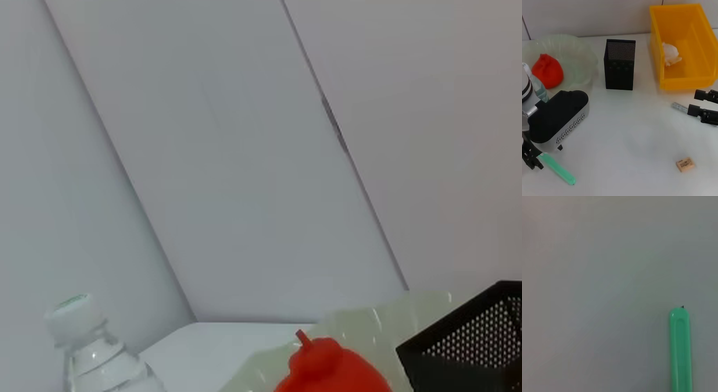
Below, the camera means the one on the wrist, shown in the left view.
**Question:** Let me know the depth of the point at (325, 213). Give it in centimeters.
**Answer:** 74.8 cm.

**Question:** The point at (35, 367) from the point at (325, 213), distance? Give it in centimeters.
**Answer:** 41.1 cm.

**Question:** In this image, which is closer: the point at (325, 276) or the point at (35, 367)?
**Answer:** The point at (325, 276).

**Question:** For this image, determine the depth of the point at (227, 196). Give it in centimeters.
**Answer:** 86.3 cm.

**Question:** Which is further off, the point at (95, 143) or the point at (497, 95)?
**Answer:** The point at (95, 143).

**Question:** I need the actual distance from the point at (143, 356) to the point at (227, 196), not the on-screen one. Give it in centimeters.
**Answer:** 24.5 cm.

